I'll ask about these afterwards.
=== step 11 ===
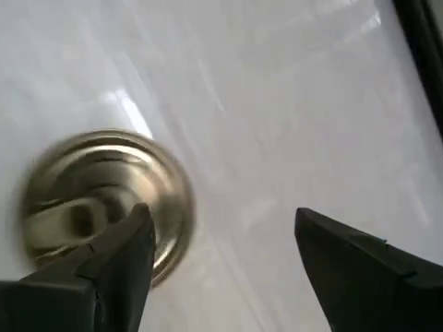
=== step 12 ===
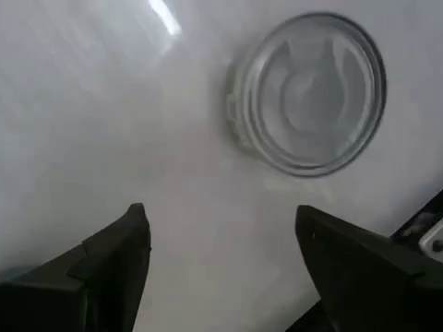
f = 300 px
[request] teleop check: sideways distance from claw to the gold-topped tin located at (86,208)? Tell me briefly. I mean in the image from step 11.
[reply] 8.2 centimetres to the left or so.
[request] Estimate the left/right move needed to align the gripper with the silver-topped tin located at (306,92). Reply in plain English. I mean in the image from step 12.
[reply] Roughly 4.9 centimetres to the right for the silver-topped tin located at (306,92).
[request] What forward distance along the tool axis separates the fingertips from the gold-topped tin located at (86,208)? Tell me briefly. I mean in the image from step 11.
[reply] Estimated 6.8 centimetres.
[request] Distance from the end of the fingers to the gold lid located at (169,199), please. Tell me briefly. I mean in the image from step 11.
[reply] Close to 9.8 centimetres.
